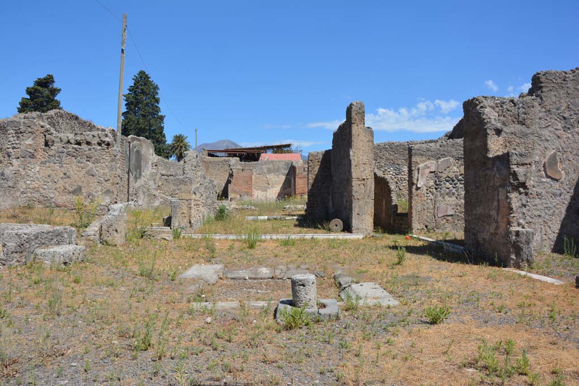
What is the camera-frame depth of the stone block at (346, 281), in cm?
644.5
